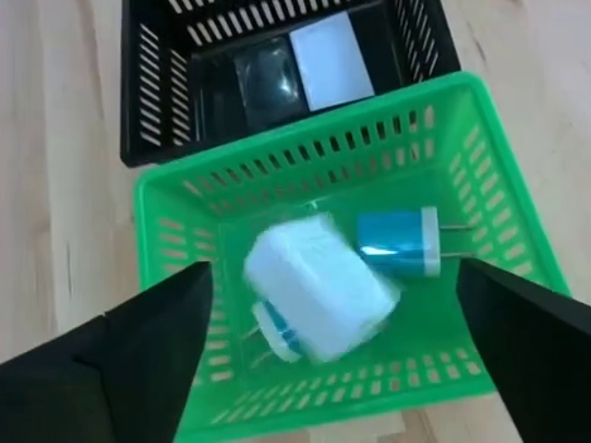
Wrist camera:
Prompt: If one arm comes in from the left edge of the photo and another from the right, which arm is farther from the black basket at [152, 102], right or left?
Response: right

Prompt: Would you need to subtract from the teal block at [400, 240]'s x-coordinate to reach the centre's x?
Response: yes

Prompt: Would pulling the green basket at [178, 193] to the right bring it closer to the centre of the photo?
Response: yes

